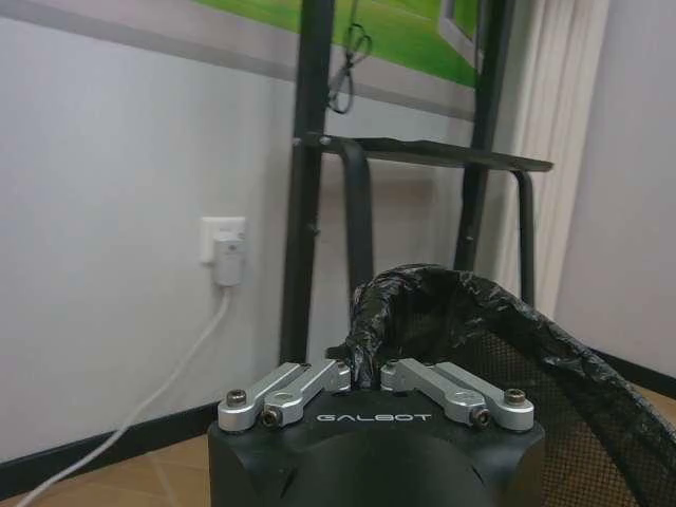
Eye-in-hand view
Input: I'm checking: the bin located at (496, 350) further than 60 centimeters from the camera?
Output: No.
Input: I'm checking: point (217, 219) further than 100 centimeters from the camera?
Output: No.
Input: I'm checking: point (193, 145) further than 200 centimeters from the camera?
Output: No.
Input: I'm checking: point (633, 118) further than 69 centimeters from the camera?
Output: Yes.
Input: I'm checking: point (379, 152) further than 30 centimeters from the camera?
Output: Yes.
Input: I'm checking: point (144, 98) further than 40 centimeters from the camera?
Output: Yes.
